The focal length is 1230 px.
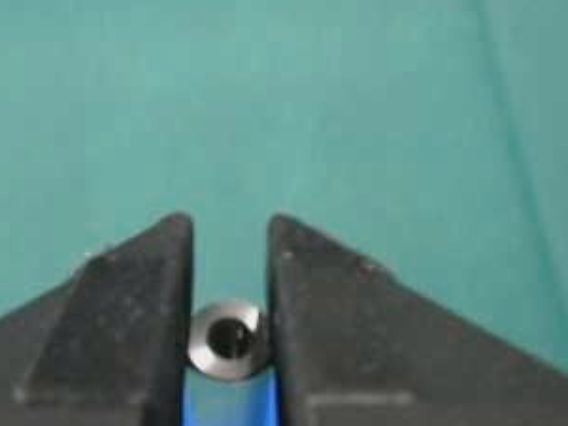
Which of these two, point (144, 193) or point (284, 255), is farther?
point (144, 193)

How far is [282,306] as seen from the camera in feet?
0.425

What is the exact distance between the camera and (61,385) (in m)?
0.098

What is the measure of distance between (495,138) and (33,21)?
120 mm

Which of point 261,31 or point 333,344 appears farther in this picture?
point 261,31

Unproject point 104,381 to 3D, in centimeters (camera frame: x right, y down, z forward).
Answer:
(-1.5, 1.4, 10.0)

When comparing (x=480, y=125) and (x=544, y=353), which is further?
(x=480, y=125)

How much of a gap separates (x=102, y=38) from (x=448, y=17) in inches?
3.52

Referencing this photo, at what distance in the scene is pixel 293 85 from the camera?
306mm

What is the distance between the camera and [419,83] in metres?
0.309

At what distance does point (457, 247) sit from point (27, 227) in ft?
0.326

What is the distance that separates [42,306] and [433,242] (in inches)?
7.11

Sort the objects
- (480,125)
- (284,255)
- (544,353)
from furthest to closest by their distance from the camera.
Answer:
(480,125) > (544,353) > (284,255)

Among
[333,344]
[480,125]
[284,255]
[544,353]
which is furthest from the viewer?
[480,125]

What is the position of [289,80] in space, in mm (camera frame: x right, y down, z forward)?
(1, -33, 307)

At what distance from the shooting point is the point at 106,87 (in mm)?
302

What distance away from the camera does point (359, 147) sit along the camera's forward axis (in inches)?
11.74

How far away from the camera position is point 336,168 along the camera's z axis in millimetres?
295

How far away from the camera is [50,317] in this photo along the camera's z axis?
0.112 metres

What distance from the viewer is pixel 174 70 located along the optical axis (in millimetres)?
306

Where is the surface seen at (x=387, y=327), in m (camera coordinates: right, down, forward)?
(0.010, 0.010, 0.113)

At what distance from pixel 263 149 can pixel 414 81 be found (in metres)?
0.044

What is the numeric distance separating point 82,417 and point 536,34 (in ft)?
0.817
